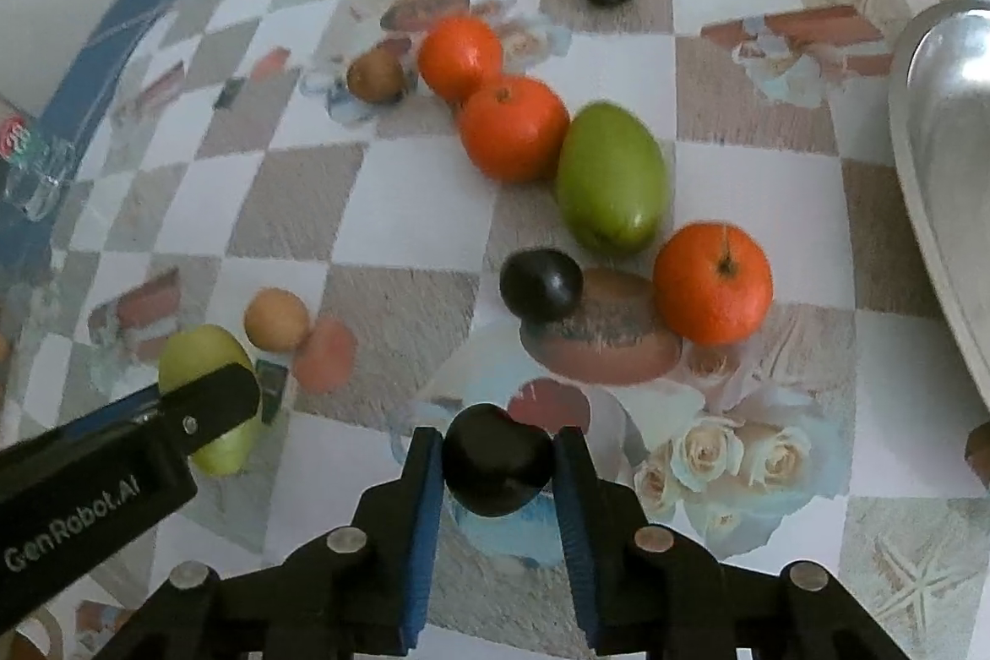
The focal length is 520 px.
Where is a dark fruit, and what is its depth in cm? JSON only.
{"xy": [496, 459], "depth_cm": 11.1}
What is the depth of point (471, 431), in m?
0.115
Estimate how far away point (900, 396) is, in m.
0.129
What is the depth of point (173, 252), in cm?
24.3
